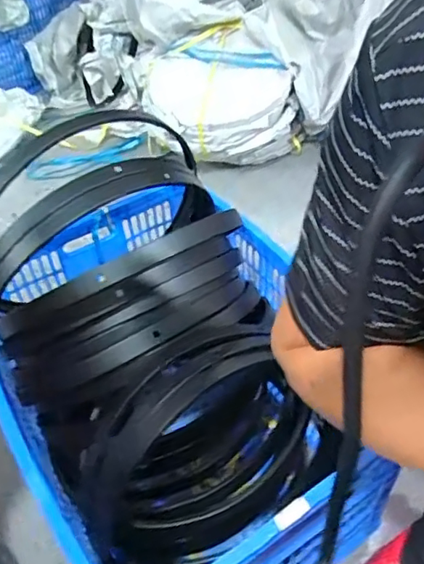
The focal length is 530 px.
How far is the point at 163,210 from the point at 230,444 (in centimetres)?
47.2

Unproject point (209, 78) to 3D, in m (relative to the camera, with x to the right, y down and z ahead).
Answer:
(-0.008, -0.610, 1.549)

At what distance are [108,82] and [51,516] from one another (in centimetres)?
152.4

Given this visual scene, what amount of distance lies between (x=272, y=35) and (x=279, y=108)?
0.655 ft

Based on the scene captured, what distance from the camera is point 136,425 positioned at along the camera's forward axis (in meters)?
0.711

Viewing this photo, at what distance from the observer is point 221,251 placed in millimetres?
877

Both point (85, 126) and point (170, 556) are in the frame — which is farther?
point (170, 556)

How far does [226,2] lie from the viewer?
1.532 m

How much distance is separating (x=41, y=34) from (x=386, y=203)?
214.6cm

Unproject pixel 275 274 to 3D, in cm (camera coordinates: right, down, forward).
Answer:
(11.6, -1.5, 97.1)

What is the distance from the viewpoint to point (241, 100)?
1483 millimetres

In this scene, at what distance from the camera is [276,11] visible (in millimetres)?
1428

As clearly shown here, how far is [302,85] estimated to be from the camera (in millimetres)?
1479

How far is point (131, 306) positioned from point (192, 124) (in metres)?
0.916

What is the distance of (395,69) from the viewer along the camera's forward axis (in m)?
0.219

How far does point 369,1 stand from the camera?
1359mm

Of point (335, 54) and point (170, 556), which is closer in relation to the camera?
point (170, 556)

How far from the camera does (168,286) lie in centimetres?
79.5

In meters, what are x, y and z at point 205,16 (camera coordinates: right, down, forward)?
(-0.021, -0.802, 1.543)

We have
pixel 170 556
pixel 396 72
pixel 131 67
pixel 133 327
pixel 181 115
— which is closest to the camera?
pixel 396 72

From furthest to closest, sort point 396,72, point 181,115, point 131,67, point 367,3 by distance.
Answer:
point 131,67 > point 181,115 > point 367,3 > point 396,72

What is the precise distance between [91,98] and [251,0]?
2.179 feet

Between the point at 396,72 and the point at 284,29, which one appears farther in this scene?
the point at 284,29
